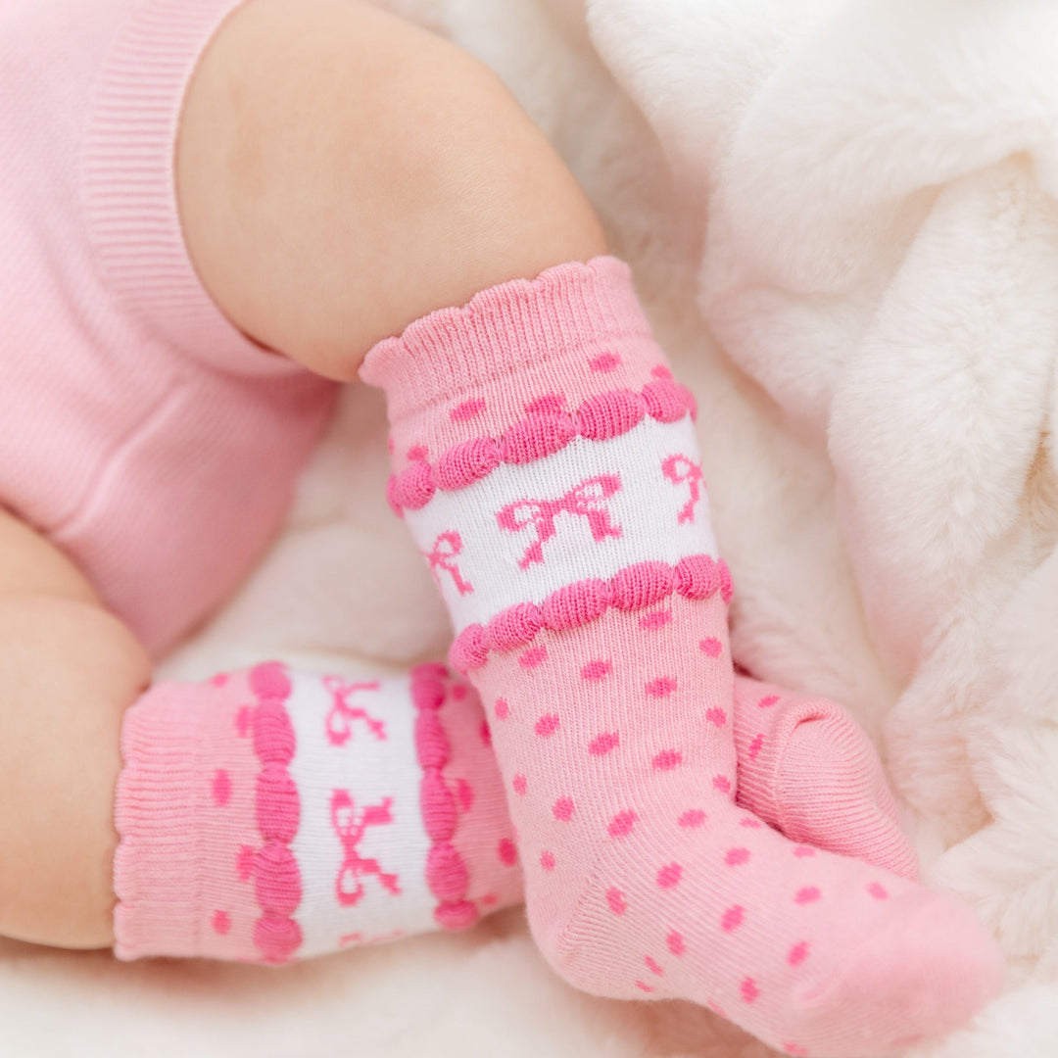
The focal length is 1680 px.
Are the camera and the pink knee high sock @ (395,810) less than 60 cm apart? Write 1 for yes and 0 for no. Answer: 1
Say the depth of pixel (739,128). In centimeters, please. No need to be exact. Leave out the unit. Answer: 38
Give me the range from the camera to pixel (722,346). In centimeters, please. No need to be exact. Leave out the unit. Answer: 42
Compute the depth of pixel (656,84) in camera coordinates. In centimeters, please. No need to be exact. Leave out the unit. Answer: 39
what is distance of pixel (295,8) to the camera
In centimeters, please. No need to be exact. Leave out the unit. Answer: 40
